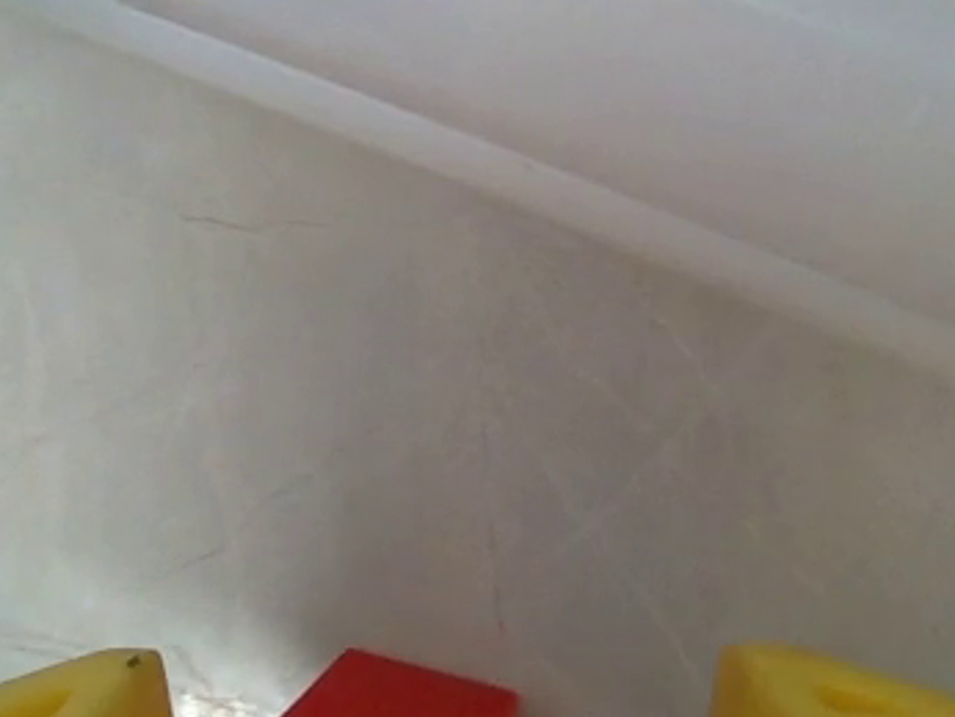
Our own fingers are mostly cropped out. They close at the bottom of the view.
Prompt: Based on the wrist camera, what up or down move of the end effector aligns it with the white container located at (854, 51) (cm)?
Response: 5.7 centimetres up

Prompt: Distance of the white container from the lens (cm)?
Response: 6.3 centimetres

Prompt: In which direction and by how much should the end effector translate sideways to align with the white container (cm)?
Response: 2.4 centimetres right

